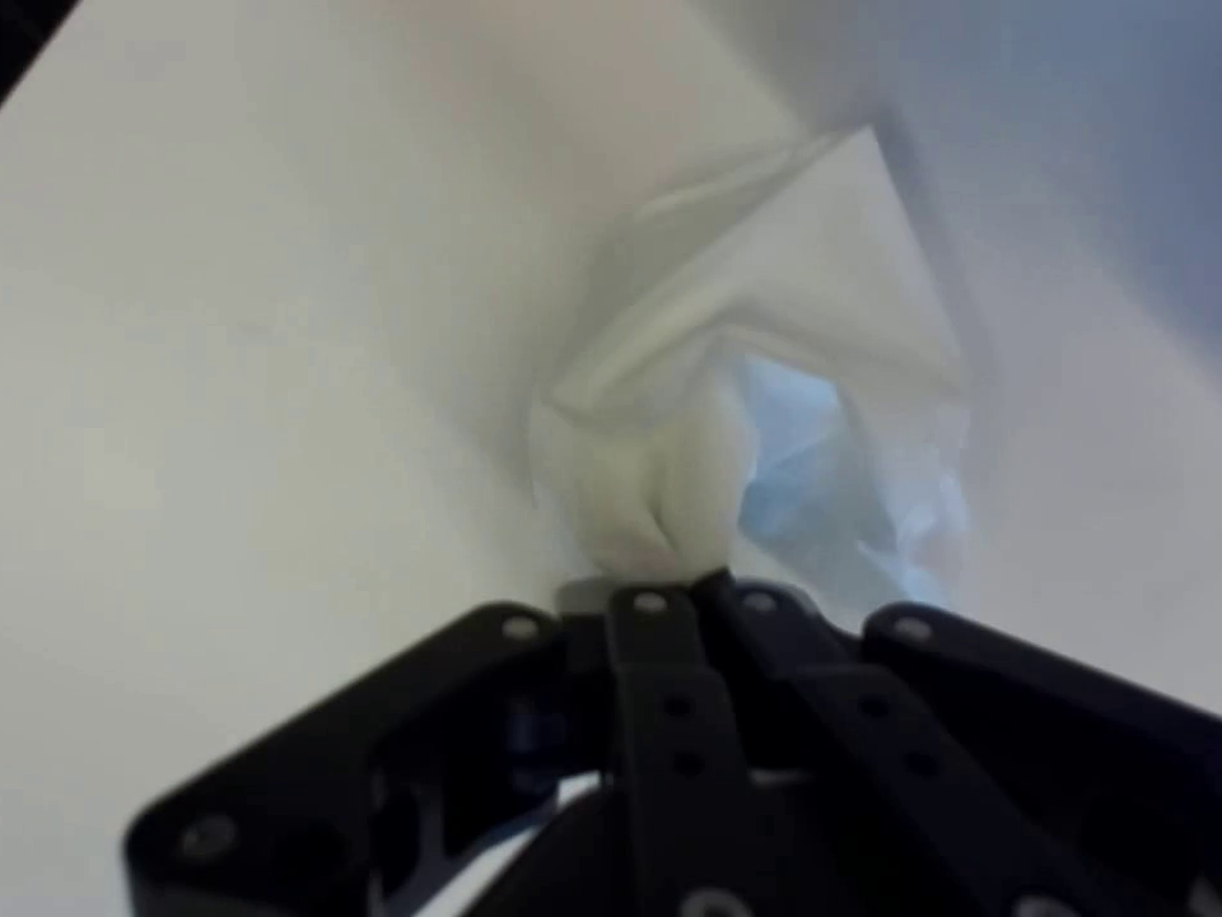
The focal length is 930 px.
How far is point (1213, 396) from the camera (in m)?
0.163
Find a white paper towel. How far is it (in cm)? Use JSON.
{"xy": [751, 418], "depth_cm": 15.3}
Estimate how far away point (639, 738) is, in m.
0.092
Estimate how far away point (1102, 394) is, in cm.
16.5
